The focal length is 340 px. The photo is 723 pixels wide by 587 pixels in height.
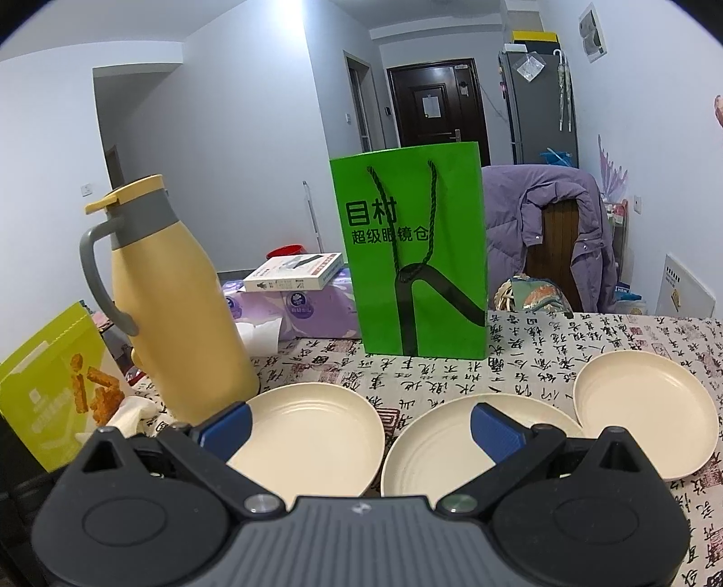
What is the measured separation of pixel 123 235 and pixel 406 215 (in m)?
0.326

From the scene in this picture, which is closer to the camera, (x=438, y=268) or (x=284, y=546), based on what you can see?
(x=284, y=546)

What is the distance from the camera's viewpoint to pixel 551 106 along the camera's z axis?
6.591ft

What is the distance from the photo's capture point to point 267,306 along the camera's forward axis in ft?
1.759

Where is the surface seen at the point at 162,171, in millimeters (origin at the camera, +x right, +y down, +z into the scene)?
(-2242, -1738, 2988)

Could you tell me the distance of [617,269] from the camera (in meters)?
1.544

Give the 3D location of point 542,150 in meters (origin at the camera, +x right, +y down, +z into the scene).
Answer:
(1.514, -1.480, 2.243)

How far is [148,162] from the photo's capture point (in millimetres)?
2983

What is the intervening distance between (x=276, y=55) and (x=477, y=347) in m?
2.923

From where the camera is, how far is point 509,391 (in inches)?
14.50

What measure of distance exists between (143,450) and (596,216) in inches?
44.34

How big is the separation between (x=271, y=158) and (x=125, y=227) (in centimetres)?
270.2

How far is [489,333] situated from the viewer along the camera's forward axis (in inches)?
19.06

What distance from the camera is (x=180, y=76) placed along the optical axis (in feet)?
7.618

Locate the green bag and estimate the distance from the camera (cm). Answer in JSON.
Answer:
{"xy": [415, 262], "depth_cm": 40.3}

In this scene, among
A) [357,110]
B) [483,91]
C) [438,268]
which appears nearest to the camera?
[438,268]

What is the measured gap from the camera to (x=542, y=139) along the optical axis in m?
2.195

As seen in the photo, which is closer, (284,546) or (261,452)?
(284,546)
